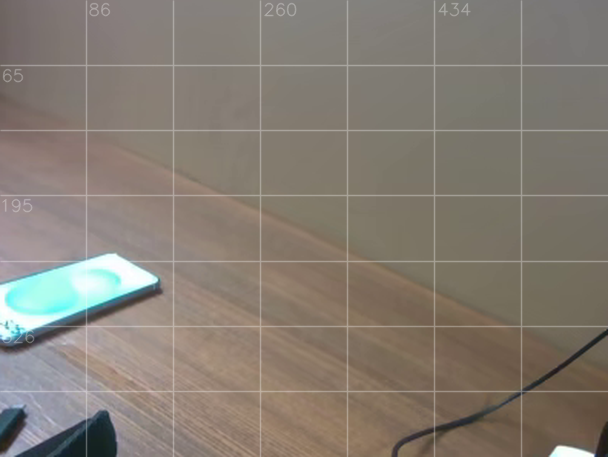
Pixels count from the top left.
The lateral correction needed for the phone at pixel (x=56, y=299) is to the left.
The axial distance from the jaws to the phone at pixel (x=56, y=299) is 27.2 centimetres.
